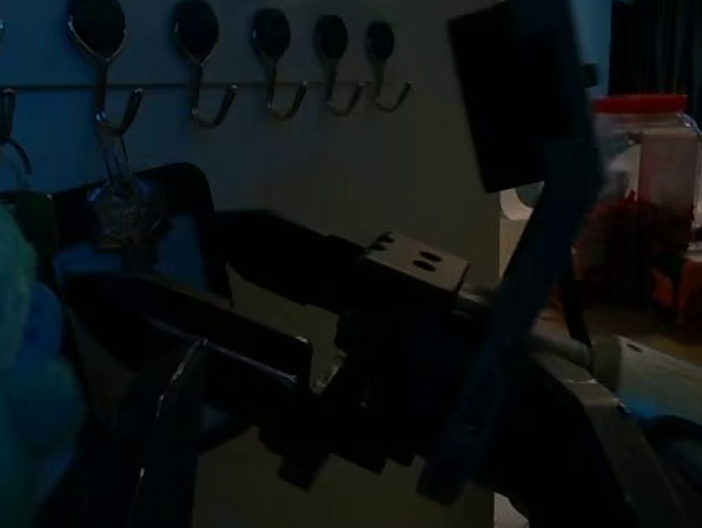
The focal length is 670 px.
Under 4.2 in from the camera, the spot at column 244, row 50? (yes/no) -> no
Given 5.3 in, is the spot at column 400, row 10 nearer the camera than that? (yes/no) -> no
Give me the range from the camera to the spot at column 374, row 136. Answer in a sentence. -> That's 12.7 in.
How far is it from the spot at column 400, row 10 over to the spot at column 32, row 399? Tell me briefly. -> Just about 10.4 in.
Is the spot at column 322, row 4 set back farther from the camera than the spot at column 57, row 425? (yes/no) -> yes
